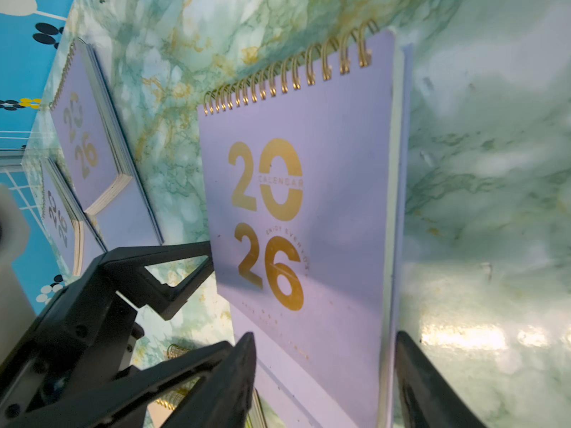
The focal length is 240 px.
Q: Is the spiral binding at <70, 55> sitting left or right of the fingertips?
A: left
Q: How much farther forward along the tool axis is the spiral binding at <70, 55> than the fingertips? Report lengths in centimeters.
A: 21.9 centimetres
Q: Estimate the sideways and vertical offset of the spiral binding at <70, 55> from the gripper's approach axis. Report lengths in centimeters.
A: 25.6 centimetres left / 11.0 centimetres up
